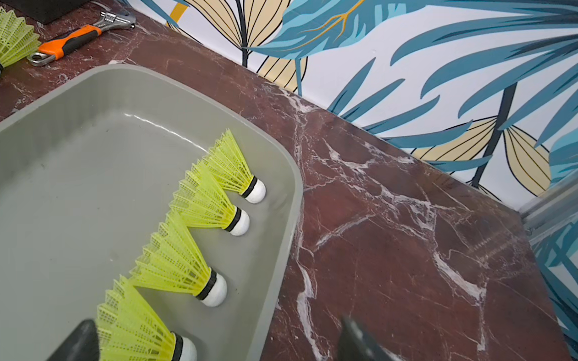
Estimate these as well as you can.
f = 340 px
**What's the z-distance of the surface at column 451, row 238 from the camera in cm? Reply in plain English.**
About 51.3 centimetres.

**Estimate the distance that separates the surface at column 451, row 238 and the surface at column 558, row 14. I need it in cm. Reply in plain English.**
It comes to 29.8 centimetres.

**Checking: how far is the surface at column 385, row 144 from my camera right now in cm? Reply in plain English.**
Looks like 59.6 centimetres.

**Which would the camera see as farther away: the surface at column 116, row 218 or the surface at column 59, row 294? Reply in plain English.**
The surface at column 116, row 218 is further away.

